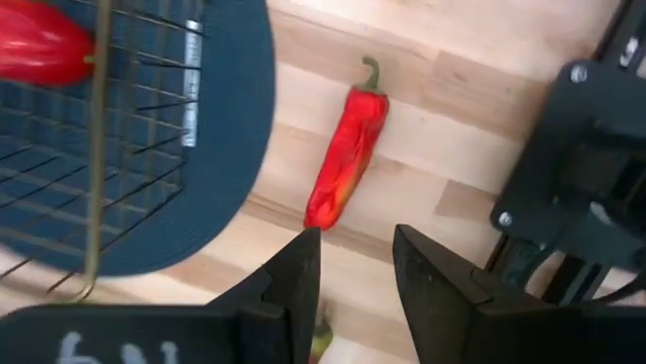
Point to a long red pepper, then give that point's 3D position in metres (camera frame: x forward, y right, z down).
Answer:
[347,150], at (0.230, 0.014, -0.024)

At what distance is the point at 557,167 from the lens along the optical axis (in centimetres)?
21.1

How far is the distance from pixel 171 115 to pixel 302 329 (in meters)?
0.25

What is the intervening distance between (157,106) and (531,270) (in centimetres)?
31.2

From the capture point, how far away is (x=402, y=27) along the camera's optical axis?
23.6 cm

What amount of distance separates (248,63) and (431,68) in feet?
0.46

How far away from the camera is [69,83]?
0.26m

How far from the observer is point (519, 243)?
0.22m

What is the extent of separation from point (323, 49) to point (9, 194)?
323 mm

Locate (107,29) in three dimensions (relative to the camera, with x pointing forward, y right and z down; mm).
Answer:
(254, -174, -122)

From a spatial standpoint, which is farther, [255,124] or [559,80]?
[255,124]

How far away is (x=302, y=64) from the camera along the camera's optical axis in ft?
0.82

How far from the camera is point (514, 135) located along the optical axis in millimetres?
246

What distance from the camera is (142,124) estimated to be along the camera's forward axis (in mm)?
275

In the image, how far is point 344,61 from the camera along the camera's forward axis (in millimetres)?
246

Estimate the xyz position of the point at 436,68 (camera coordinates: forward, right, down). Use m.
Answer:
(0.241, 0.080, -0.086)

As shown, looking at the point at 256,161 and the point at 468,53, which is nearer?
the point at 468,53

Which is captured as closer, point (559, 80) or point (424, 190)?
point (559, 80)
